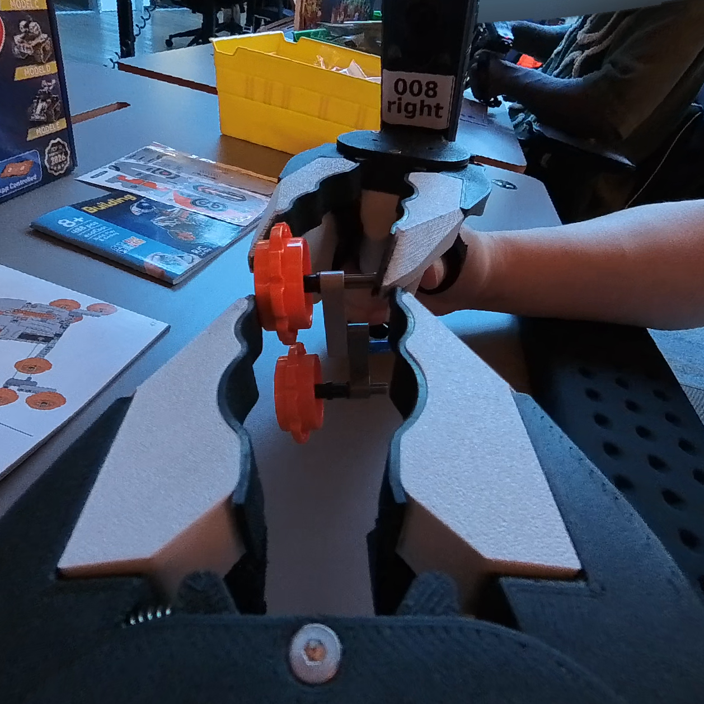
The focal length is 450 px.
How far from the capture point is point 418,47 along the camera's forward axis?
0.228m

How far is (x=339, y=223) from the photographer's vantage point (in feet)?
0.762

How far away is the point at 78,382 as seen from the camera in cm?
22.6

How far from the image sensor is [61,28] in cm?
404.1

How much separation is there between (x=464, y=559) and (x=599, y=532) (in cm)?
2.1

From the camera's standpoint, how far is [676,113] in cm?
89.7

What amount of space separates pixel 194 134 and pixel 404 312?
53.9 centimetres

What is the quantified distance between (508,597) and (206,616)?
0.039m

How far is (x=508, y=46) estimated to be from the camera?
0.956 metres

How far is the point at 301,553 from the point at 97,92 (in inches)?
26.94

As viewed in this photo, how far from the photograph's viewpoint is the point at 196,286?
31.2cm

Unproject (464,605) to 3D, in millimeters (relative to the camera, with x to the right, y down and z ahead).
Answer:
(16, 37, 69)

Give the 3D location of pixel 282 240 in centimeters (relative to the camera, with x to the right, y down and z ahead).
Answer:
(-2.2, -3.5, 13.7)

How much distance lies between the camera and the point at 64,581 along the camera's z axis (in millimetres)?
60

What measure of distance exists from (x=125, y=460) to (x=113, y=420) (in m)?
0.012

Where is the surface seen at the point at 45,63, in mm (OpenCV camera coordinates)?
(-241, -226, 332)

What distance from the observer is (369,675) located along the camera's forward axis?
5.0 cm
